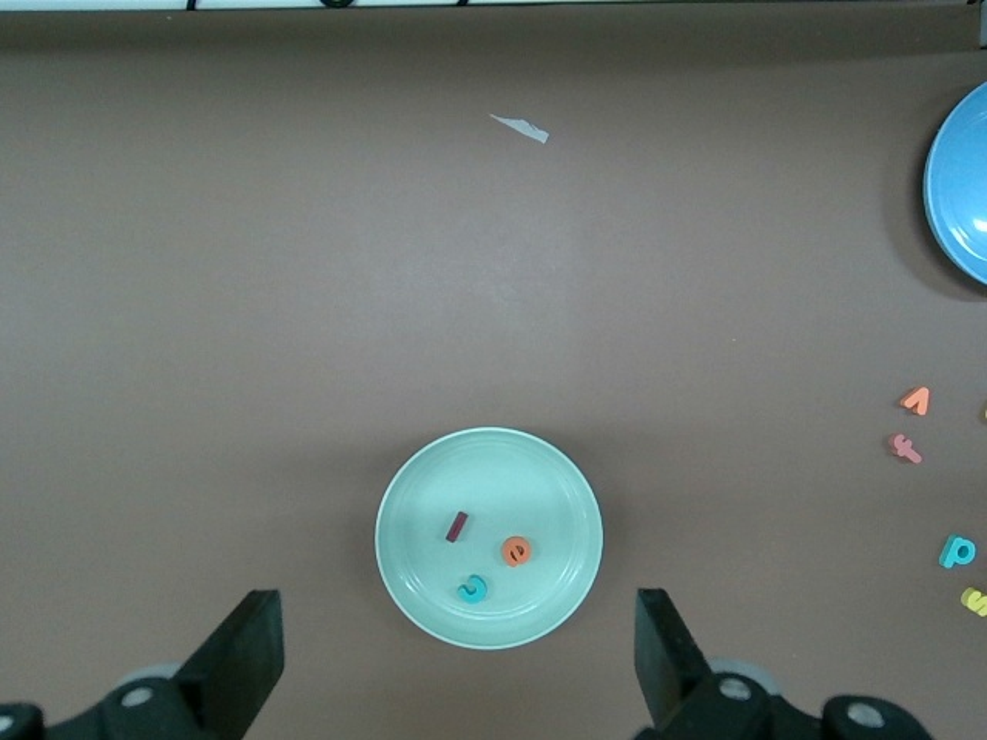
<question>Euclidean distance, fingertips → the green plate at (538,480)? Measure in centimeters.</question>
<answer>The fingertips are 37.5cm from the green plate at (538,480).</answer>
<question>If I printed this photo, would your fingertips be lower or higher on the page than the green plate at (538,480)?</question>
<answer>In the photo, the fingertips appear lower than the green plate at (538,480).</answer>
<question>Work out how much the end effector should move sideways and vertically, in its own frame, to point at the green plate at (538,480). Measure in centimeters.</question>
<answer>To line the gripper up with the green plate at (538,480) in its own frame, it should move 4.6cm to the right and 6.3cm down.</answer>
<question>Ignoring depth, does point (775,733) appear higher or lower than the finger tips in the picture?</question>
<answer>In the picture, point (775,733) appears lower than the finger tips.</answer>
